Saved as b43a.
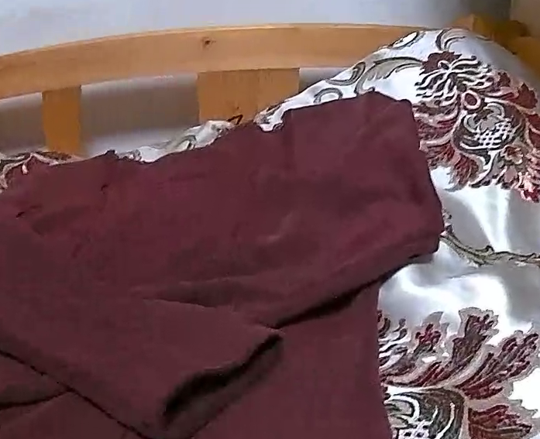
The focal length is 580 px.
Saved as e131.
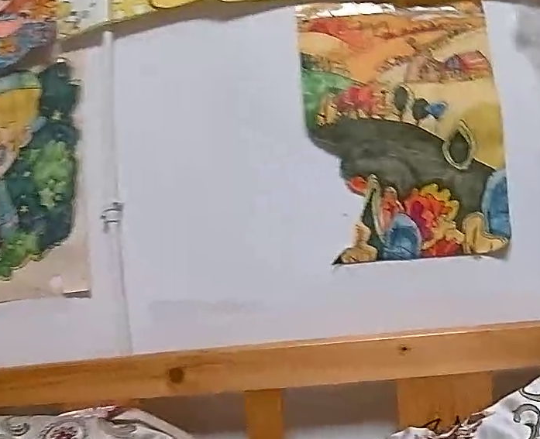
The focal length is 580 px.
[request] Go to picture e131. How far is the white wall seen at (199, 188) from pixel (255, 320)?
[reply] 19.3 cm
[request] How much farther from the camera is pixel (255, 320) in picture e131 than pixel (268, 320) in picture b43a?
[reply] 43.0 cm
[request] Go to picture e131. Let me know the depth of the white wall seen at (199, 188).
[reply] 78.5 cm
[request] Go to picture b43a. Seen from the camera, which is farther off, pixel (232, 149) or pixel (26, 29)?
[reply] pixel (26, 29)
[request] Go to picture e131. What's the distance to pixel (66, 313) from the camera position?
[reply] 80.2 cm
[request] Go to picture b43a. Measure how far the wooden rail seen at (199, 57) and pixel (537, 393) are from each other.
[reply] 55.0 cm
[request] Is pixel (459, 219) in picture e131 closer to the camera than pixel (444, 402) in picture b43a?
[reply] no
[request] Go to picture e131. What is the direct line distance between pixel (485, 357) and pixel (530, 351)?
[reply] 5.7 cm
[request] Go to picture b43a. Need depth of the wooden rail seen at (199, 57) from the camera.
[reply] 65.8 cm
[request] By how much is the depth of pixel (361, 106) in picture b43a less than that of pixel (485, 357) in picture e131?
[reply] 14.3 cm
